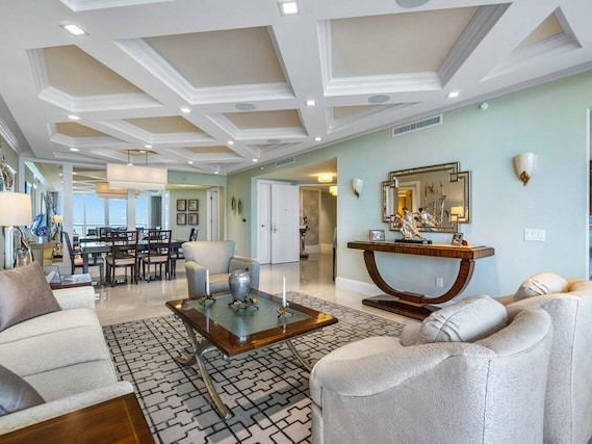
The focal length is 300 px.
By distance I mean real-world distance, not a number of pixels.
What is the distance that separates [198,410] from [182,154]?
5.48 m

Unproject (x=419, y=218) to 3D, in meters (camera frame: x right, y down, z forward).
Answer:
(1.68, -0.04, 4.05)

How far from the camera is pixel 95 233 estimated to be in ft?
29.2

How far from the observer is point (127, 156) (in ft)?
21.9

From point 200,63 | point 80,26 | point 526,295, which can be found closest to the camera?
point 526,295

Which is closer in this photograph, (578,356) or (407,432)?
(407,432)

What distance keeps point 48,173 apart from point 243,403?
9385mm

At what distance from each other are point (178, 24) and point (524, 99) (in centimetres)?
340

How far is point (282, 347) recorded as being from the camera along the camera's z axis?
109 inches

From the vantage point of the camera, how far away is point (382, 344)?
1725mm

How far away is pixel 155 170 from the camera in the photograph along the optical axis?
5864mm

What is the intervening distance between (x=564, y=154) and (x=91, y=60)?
460 centimetres

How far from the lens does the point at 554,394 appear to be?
140 cm

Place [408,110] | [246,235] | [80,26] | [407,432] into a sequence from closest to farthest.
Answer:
1. [407,432]
2. [80,26]
3. [408,110]
4. [246,235]

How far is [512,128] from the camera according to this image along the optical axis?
324 centimetres

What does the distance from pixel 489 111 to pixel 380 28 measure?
1.90m

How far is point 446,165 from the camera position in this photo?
378 centimetres

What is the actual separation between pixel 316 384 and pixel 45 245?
8857 millimetres

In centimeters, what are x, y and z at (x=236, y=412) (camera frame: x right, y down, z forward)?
(-36, 117, 185)

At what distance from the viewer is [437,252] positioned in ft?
11.1

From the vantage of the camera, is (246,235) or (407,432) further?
(246,235)

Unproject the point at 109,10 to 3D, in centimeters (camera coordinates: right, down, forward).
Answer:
(-118, -133, 193)

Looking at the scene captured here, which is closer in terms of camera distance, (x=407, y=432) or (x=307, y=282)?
(x=407, y=432)
